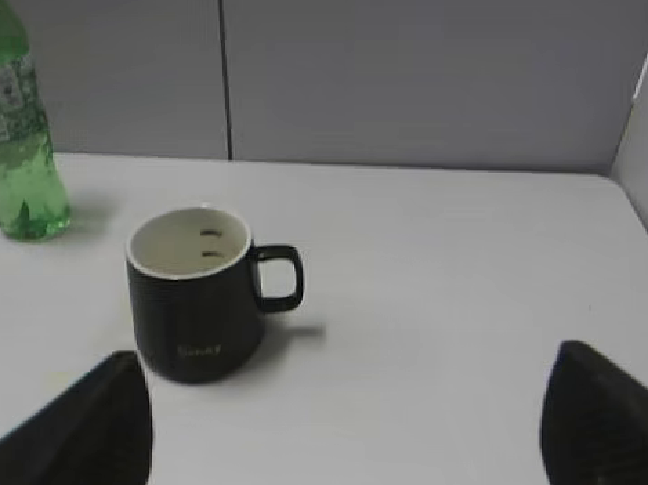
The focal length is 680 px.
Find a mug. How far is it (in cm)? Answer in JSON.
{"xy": [199, 304], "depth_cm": 41.3}
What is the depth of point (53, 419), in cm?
9.2
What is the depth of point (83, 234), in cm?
57.5
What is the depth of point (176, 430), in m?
0.427
